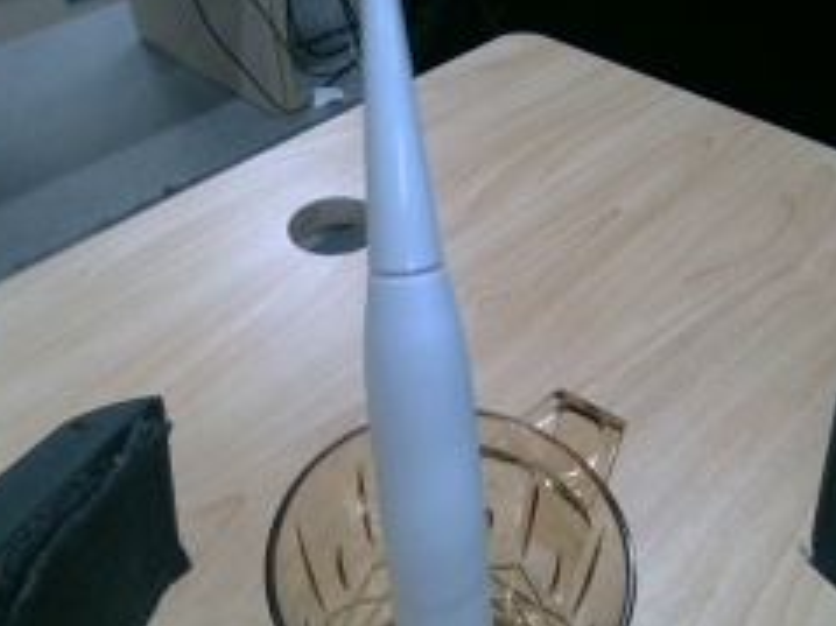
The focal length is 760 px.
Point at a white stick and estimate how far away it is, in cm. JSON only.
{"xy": [421, 386], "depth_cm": 15.2}
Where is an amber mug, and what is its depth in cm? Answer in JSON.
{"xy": [554, 519], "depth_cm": 19.2}
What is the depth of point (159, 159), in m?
1.495
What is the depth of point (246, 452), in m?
0.299
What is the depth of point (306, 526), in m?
0.175
